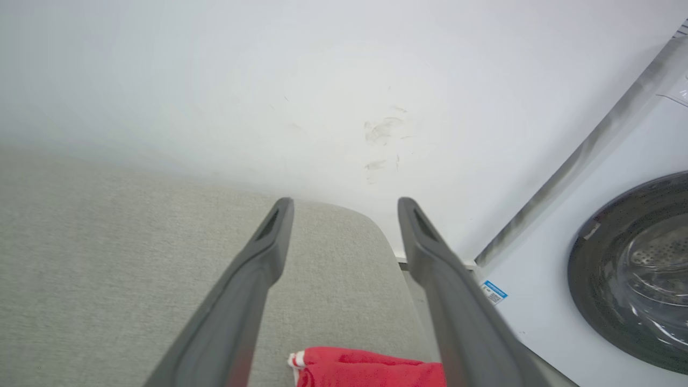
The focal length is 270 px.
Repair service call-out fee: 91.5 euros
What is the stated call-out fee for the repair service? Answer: 91.5 euros
How far from the white washing machine @ <618, 257> is the garment @ <370, 368>? Answer: 71.5 cm
Between the garment @ <370, 368> and the white washing machine @ <618, 257>, which is at greater depth? Answer: The white washing machine
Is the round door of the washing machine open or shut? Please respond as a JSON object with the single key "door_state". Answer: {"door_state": "shut"}
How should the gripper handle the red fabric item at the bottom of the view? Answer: It should pinch a fold of the fabric gently but firmly and lift it slowly so that it does not slip or snag.
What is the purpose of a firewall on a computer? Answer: A firewall monitors network traffic and blocks connections that its rules do not permit.
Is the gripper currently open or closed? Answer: The gripper is open, with its two fingers apart.
